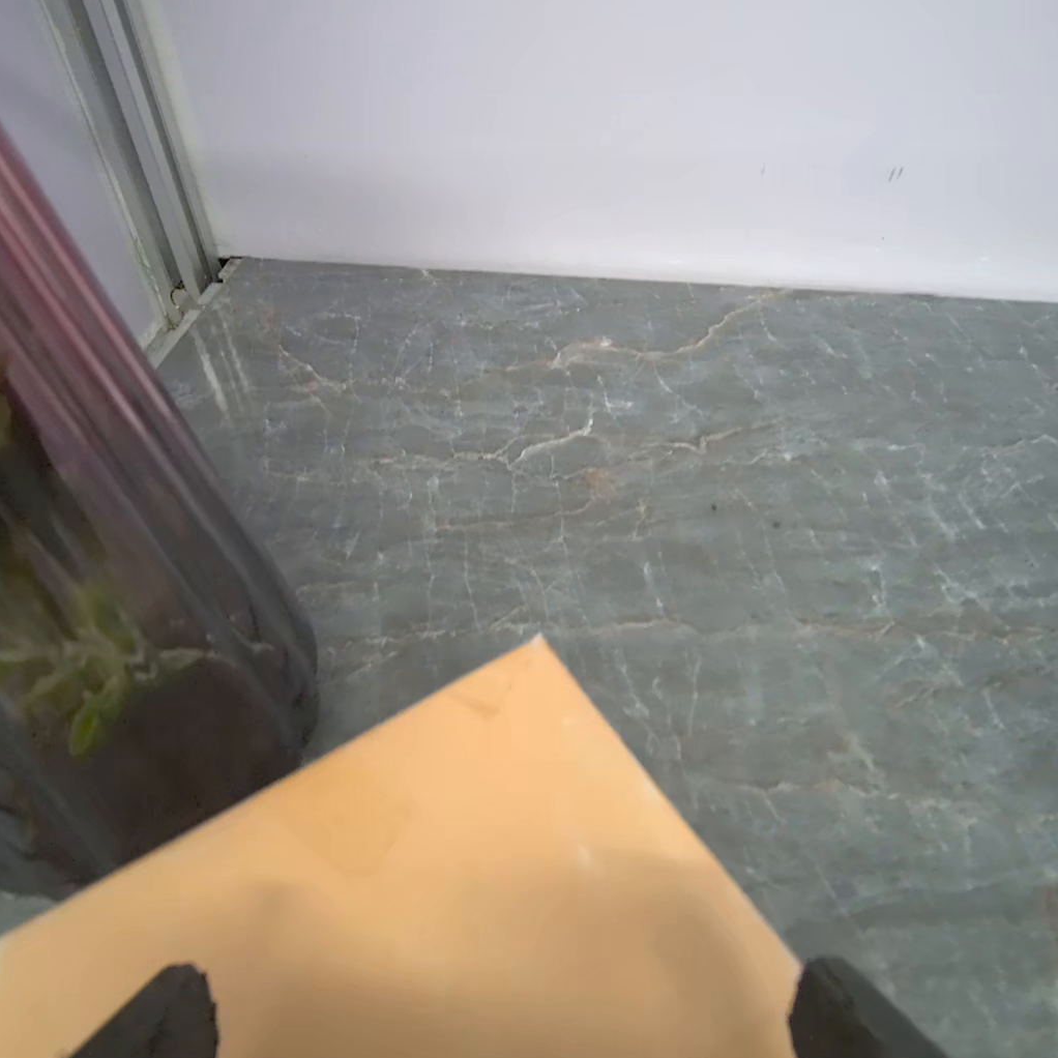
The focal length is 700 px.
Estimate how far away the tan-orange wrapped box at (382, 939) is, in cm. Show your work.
Real size ≈ 13.2 cm
Edge pixels: (0, 939), (779, 939)
Apparent size = 779 − 0 = 779 px
Depth = focal length × real size ÷ apparent size = 700 × 13.2 ÷ 779 = 11.9 cm
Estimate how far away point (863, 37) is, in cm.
31.6
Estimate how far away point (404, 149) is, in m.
0.386
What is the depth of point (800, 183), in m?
0.358
